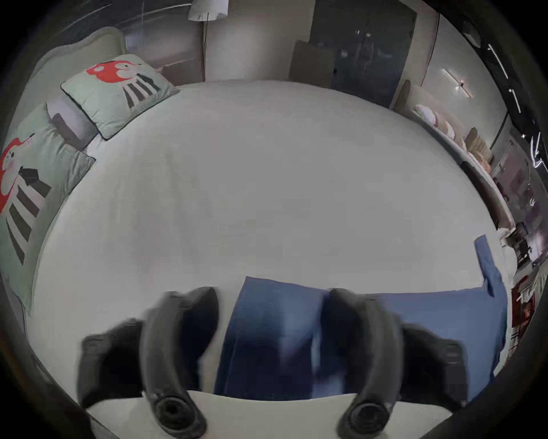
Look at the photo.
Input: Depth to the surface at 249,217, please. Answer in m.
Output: 0.159m
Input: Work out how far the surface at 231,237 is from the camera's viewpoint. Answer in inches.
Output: 5.7in
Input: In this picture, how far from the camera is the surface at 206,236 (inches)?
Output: 5.6in
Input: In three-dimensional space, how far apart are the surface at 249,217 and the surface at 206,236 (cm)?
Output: 4.6cm
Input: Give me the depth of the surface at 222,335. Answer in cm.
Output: 9.6cm
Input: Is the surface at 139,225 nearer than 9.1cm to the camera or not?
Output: No
